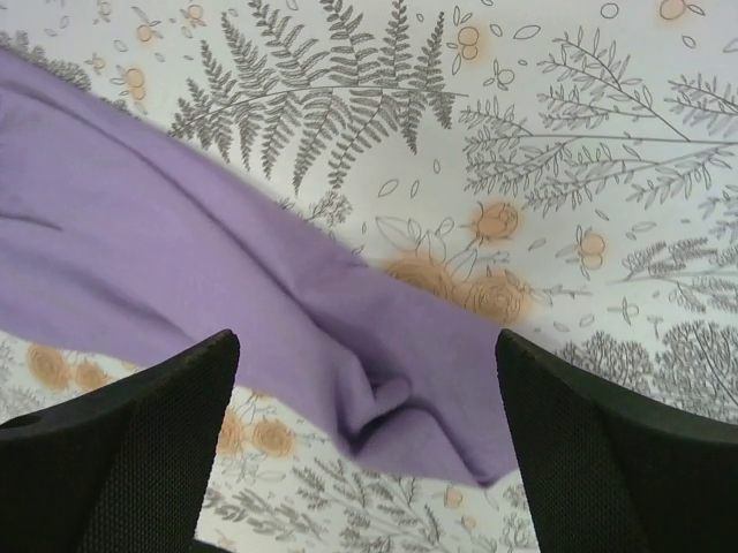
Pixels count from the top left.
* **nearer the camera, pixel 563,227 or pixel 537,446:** pixel 537,446
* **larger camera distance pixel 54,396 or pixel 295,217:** pixel 54,396
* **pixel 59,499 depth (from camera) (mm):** 65
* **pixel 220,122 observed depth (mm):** 243
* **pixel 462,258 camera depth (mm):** 227
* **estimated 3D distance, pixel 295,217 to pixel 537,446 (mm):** 174
